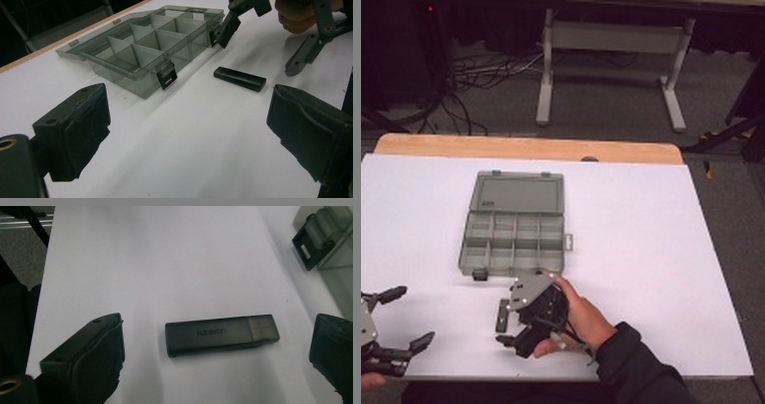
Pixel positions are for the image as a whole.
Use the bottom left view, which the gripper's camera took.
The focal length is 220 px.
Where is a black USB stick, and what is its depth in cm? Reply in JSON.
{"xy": [221, 335], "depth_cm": 11.6}
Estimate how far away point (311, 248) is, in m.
0.141
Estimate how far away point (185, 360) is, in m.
0.116
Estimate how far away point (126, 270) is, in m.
0.141
